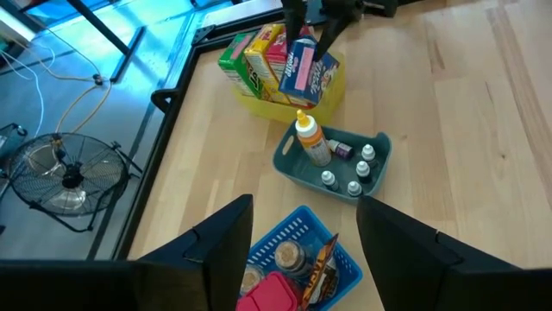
What distance separates pixel column 51, row 126 from the camera?
(A) 157cm
(B) 273cm
(C) 51cm
(D) 90cm
-> B
What distance separates pixel column 489, row 123 from the camera?
(A) 26cm
(B) 38cm
-> B
What distance separates pixel column 186, row 14 from the camera?
(A) 284cm
(B) 402cm
(C) 200cm
(D) 570cm
-> A
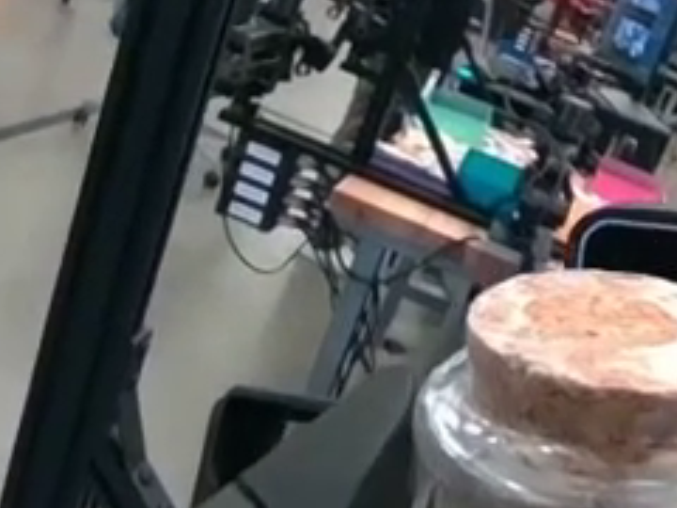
What distance separates pixel column 46, row 232 from the camera?
(A) 324cm
(B) 196cm
-> A
What distance separates pixel column 148, row 489 from the camera?
(A) 14cm
(B) 52cm
(C) 100cm
(D) 27cm
-> B
What distance separates pixel column 368, row 252 from the camera?
(A) 301cm
(B) 186cm
-> B
